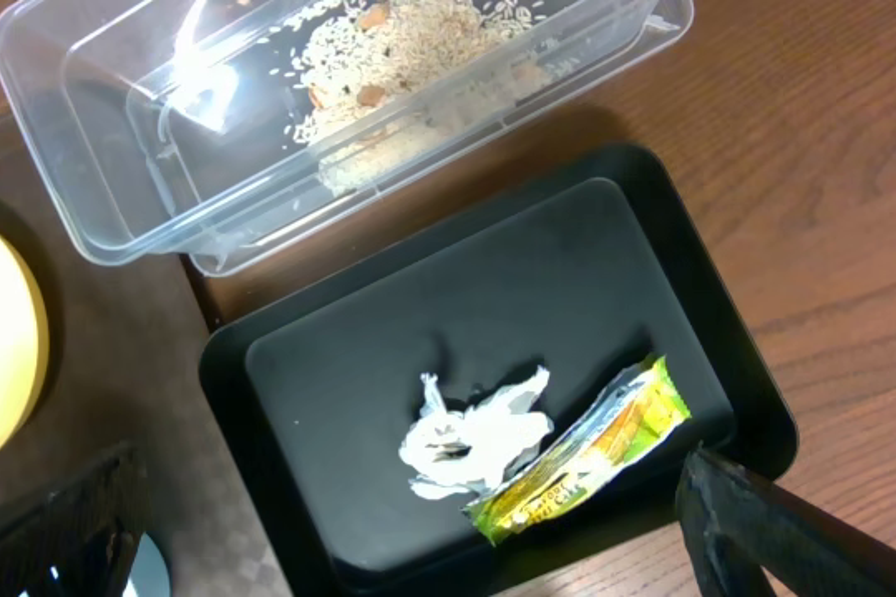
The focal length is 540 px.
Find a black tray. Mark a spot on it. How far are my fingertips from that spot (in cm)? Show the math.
Where the fingertips would meet: pixel (405, 494), depth ≈ 9.5 cm
Black tray: pixel (561, 279), depth ≈ 31.0 cm
Ahead = object depth − fingertip depth = 31.0 − 9.5 = 21.5 cm
Right of the fingertips ≈ 8.9 cm
Down from the fingertips ≈ -4.5 cm
Total distance = √(ahead² + right² + down²) = √(21.5² + 8.9² + (-4.5)²) = 23.7 cm
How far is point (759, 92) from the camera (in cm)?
29.8
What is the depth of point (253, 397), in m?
0.33
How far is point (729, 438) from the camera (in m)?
0.30
